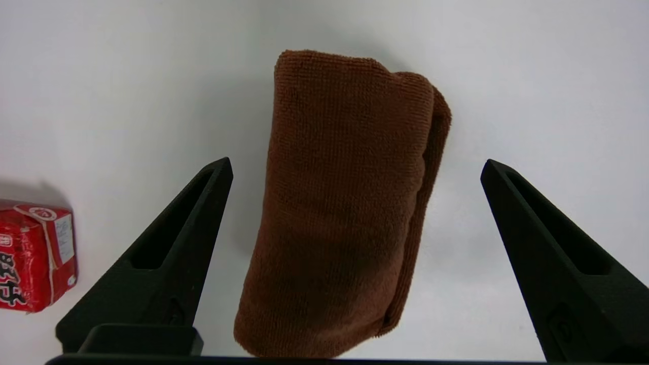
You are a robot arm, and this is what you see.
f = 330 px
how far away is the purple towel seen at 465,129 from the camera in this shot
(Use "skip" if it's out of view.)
skip
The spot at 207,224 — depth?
Roughly 9.7 centimeters from the viewpoint.
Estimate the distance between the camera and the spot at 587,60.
Roughly 16.5 centimeters.
